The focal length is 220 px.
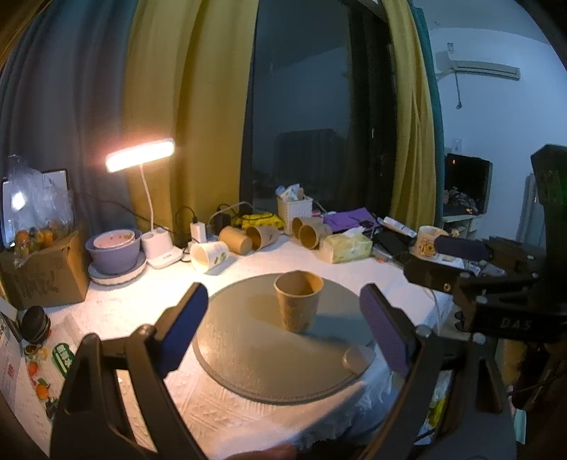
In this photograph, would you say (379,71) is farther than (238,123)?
Yes

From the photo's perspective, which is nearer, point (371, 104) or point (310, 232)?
point (310, 232)

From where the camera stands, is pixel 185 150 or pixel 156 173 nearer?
pixel 156 173

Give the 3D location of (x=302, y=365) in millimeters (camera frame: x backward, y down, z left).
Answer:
(-258, 191, -29)

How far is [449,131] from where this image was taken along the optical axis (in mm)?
1441

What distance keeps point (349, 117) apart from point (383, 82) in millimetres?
344

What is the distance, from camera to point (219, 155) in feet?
1.96

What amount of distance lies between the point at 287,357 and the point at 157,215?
19.78 inches

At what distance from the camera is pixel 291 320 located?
311 millimetres

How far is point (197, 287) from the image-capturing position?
10.4 centimetres

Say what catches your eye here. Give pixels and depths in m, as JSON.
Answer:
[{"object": "counter", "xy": [141, 301], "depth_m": 0.363}, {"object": "brown paper cup", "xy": [298, 300], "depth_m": 0.288}, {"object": "cartoon mug", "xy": [427, 242], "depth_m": 0.501}, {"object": "lit desk lamp", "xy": [140, 155], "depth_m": 0.354}, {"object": "round grey mat", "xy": [247, 347], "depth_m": 0.291}]

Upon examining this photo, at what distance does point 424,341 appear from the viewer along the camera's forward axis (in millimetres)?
65

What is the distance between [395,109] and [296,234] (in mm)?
1014

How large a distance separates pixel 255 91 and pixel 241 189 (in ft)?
1.39

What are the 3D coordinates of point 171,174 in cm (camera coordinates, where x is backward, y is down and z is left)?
(-53.3, -15.2, 30.5)

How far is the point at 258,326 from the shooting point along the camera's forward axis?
0.34 metres

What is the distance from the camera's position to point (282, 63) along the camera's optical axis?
76.5 centimetres

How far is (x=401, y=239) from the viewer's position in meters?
0.62
